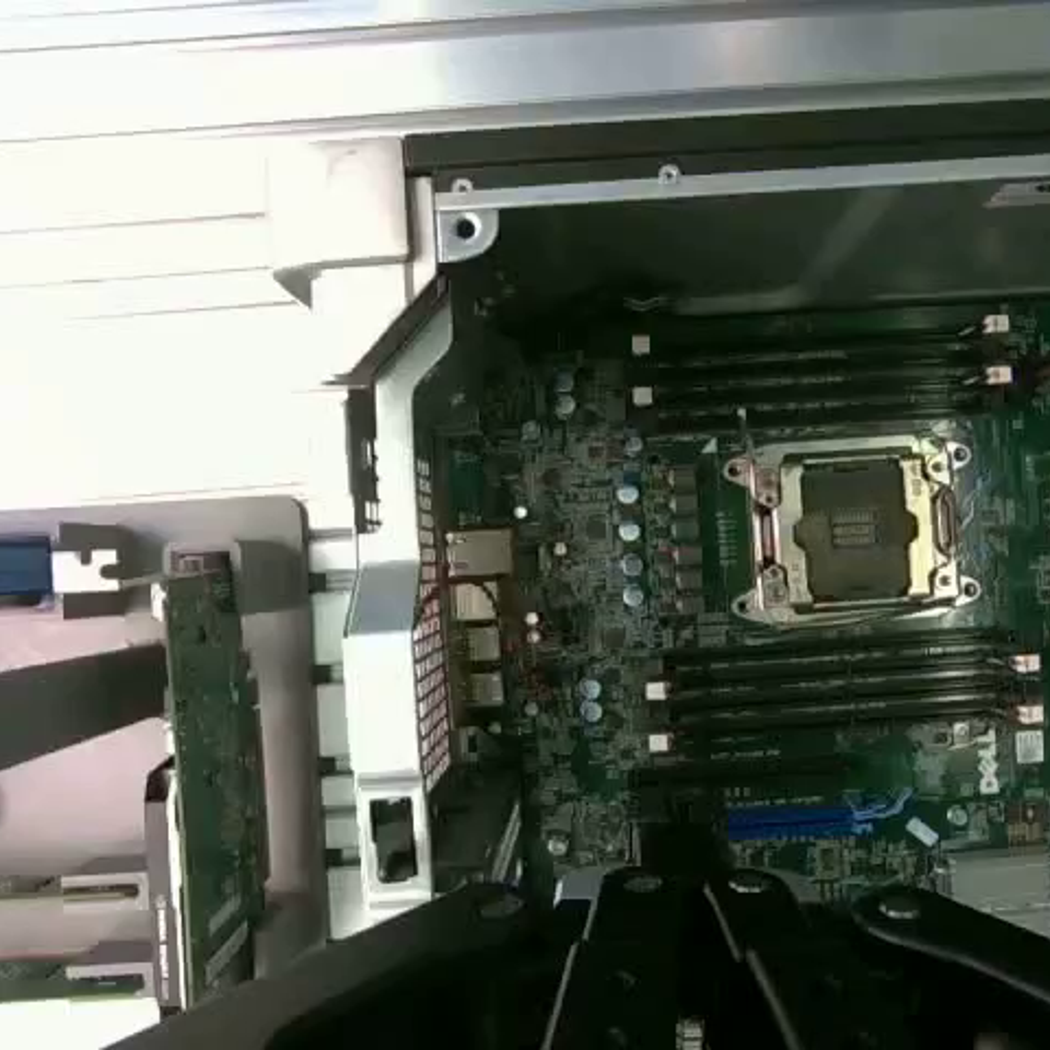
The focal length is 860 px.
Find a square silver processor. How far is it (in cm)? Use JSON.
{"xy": [854, 515], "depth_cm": 35.4}
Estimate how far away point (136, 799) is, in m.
0.360
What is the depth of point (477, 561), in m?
0.326
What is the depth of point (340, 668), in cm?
37.2
